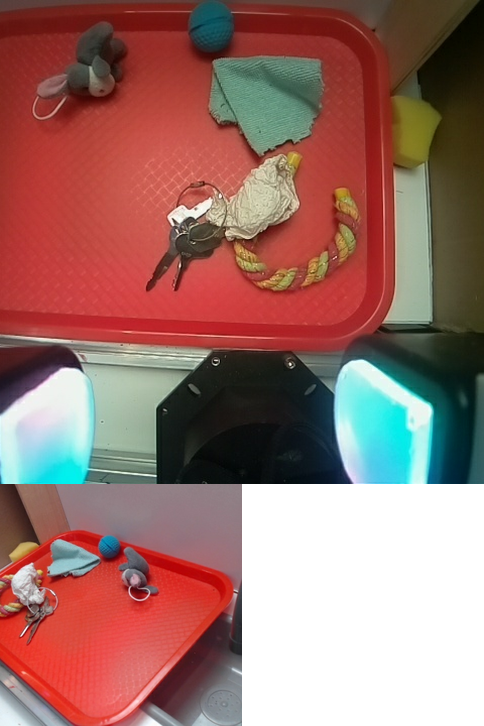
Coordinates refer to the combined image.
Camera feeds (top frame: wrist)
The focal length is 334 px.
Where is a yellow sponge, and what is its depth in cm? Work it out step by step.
Position in the image: (413, 129)
Edges: (416, 98), (416, 166)
Apparent size = 166 - 98 = 68 px
Real size ≈ 5.6 cm
Distance from the camera = focal length · real size / apparent size = 334 · 5.6 / 68 = 27.5 cm
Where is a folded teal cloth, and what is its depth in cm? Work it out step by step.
Position in the image: (270, 95)
Edges: (265, 57), (265, 152)
Apparent size = 152 - 57 = 95 px
Real size ≈ 7.6 cm
Distance from the camera = focal length · real size / apparent size = 334 · 7.6 / 95 = 26.7 cm
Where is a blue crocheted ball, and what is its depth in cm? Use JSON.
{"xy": [209, 25], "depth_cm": 26.3}
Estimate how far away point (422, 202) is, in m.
0.27
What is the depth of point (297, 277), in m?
0.26
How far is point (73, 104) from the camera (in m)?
0.28
